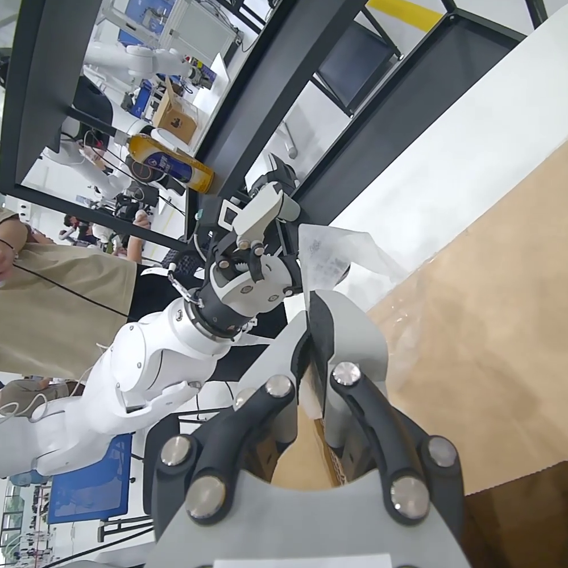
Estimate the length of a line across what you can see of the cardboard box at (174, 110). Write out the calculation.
Real span ≈ 20.4 cm
Edges: (160, 103), (196, 122)
Span in the image = √((196 - 160)² + (122 - 103)²) = 41 px
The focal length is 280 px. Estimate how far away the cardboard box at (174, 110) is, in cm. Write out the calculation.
Distance = focal length × real span / span in the image = 280 × 20.4 / 41 = 139.3 cm
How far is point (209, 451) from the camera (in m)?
0.067
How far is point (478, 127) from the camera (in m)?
0.334
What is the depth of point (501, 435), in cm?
13.1
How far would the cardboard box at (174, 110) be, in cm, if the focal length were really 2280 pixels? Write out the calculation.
Distance = focal length × real span / span in the image = 2280 × 20.4 / 41 = 1134.4 cm
